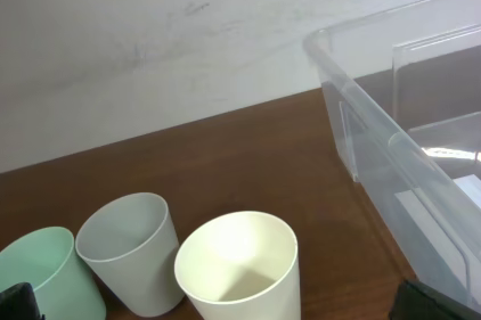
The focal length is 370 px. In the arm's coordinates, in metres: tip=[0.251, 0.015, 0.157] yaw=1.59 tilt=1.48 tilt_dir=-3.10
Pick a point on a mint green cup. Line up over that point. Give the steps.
Mint green cup: at (38, 261)
Where the gripper would land: below the image
Offset right in the image ≈ -0.198 m
Offset up in the image ≈ 0.171 m
Image right, in the arm's axes = (cos(yaw), sin(yaw)) = (cos(1.59), sin(1.59)) = (-0.019, 1.000)
Image up, in the arm's axes = (-sin(yaw), cos(yaw)) = (-1.000, -0.019)
Move = offset right · image right + offset up · image up = -0.198 · (-0.019, 1.000) + 0.171 · (-1.000, -0.019) = (-0.167, -0.201) m
New position = tip + move = (0.251, 0.015) + (-0.167, -0.201) = (0.084, -0.186) m
Distance to move = √((-0.167)² + (-0.201)²) = 0.261 m
Lined up to begin with (within 0.02 m)? 0.261 ≥ 0.02, so no
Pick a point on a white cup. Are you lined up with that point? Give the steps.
White cup: at (125, 236)
Where the gripper would land: below the image
Offset right in the image ≈ -0.120 m
Offset up in the image ≈ 0.188 m
Image right, in the arm's axes = (cos(yaw), sin(yaw)) = (cos(1.59), sin(1.59)) = (-0.019, 1.000)
Image up, in the arm's axes = (-sin(yaw), cos(yaw)) = (-1.000, -0.019)
Move = offset right · image right + offset up · image up = -0.120 · (-0.019, 1.000) + 0.188 · (-1.000, -0.019) = (-0.186, -0.124) m
New position = tip + move = (0.251, 0.015) + (-0.186, -0.124) = (0.065, -0.109) m
Distance to move = √((-0.186)² + (-0.124)²) = 0.224 m
Lined up (within 0.02 m)? 0.224 ≥ 0.02, so no
